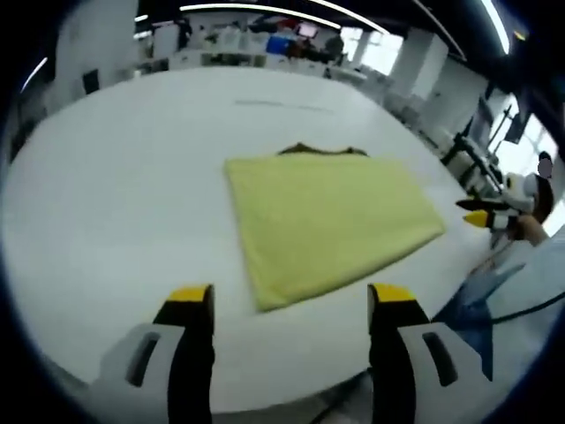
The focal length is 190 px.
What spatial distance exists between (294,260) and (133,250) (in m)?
0.185

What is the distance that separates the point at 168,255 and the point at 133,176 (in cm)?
15.8

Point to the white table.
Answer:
(116, 177)

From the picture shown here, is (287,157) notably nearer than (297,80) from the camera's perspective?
Yes

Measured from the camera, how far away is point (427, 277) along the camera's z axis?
0.213 meters

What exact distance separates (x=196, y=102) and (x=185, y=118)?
10.4 centimetres

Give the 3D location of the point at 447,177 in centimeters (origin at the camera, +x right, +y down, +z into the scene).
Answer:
(55.7, -10.3, 48.4)

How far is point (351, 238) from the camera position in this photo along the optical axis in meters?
0.232

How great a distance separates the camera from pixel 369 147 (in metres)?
0.420

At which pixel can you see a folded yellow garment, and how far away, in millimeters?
[326, 221], 240 millimeters

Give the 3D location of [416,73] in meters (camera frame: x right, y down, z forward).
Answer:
(2.724, -2.864, 2.551)

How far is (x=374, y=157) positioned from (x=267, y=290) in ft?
1.209

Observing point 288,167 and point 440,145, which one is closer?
point 288,167

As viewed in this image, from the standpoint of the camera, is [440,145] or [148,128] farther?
[440,145]

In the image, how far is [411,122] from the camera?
263.7cm

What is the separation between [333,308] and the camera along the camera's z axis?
0.169 meters

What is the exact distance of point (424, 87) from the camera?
2.697 m

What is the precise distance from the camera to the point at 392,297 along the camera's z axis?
0.083 metres

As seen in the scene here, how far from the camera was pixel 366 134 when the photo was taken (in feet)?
1.562
